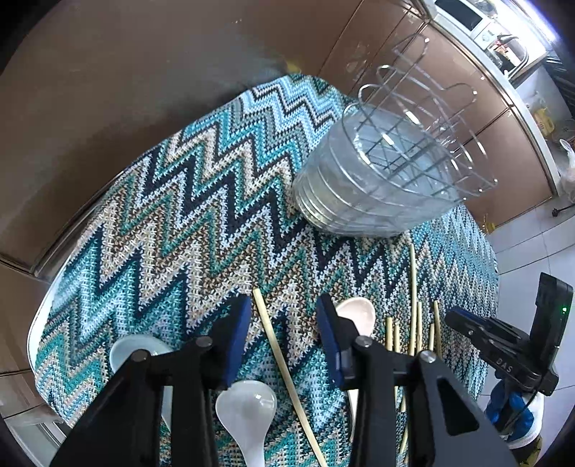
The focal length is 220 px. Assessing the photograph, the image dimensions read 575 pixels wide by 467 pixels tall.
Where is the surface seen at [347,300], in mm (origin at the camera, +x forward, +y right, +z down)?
(158, 48, 45)

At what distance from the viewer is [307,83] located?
0.933 feet

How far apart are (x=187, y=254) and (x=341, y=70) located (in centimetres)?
52.6

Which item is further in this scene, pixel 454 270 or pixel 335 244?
pixel 454 270

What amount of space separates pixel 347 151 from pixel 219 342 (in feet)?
0.41

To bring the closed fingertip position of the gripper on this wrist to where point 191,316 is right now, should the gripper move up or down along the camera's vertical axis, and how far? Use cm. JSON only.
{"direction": "down", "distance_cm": 1.9}

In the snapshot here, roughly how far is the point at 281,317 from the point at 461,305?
28.3 centimetres

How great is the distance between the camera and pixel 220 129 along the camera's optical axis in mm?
204

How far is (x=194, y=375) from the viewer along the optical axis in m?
0.06

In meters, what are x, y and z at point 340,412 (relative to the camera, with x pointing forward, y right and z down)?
(0.149, 0.050, 0.152)

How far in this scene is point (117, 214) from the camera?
143mm

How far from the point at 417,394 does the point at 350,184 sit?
12.4 centimetres

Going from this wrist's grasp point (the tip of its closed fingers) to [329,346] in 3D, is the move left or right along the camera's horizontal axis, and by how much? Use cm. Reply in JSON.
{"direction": "right", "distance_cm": 2.1}

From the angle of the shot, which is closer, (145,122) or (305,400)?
(305,400)

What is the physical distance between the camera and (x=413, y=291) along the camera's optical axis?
21.3cm

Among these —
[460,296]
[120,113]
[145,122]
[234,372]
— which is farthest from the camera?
[460,296]

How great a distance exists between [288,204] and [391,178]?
0.329 feet

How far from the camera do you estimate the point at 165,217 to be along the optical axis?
16.0 cm

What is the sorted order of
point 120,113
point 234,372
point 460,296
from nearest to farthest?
point 234,372
point 120,113
point 460,296

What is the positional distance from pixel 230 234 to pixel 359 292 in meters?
0.13

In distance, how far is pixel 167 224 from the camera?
15.9cm

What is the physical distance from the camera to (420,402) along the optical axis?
4.9cm

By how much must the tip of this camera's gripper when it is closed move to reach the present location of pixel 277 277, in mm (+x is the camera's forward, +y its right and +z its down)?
(45, -5, -7)

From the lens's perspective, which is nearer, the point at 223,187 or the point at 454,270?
the point at 223,187

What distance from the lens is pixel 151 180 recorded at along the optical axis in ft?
0.54

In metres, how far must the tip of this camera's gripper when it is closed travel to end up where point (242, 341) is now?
0.04

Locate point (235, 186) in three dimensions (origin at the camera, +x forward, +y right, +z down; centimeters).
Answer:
(19.0, -4.4, -5.0)
